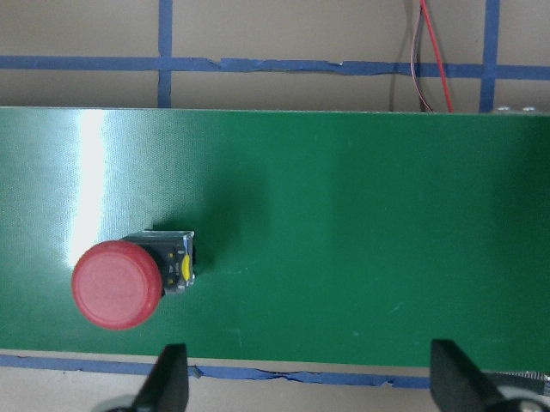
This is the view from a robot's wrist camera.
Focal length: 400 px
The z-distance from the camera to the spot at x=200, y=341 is 24.2 cm.
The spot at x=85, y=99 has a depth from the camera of 30.2 cm.
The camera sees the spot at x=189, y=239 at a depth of 21.9 cm.
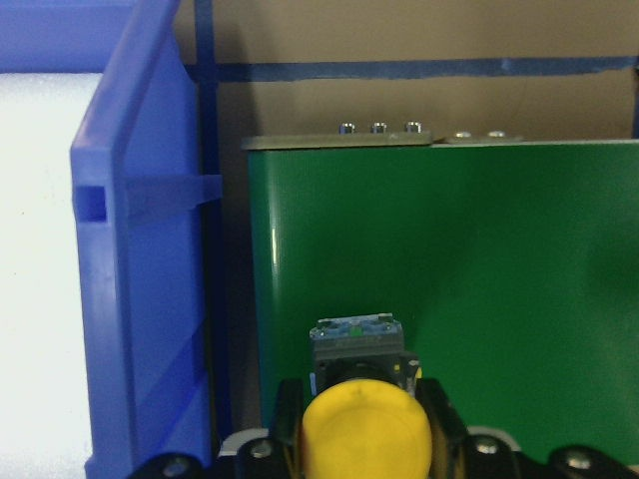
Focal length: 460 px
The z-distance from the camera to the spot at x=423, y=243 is 20.0 cm.
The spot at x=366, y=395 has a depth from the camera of 12.5 cm.
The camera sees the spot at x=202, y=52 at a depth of 25.6 cm.
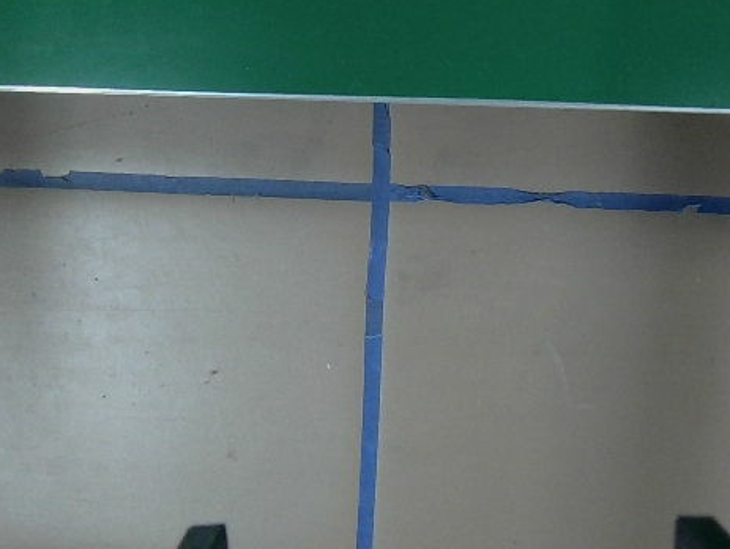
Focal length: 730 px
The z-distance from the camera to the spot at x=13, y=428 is 45.0 cm.
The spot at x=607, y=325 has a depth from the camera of 42.9 cm.
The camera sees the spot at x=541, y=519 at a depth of 45.3 cm.
